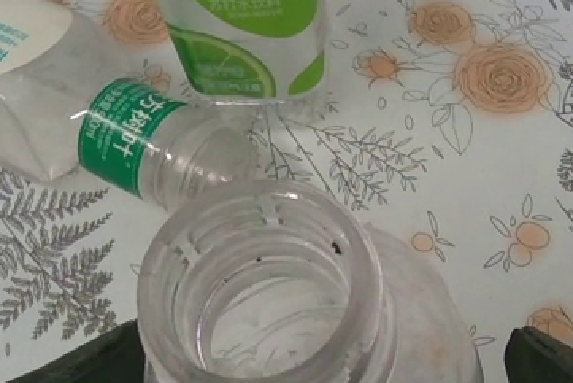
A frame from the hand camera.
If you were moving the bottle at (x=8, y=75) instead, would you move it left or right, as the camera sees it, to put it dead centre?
Right

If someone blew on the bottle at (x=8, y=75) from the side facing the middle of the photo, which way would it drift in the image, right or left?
Left

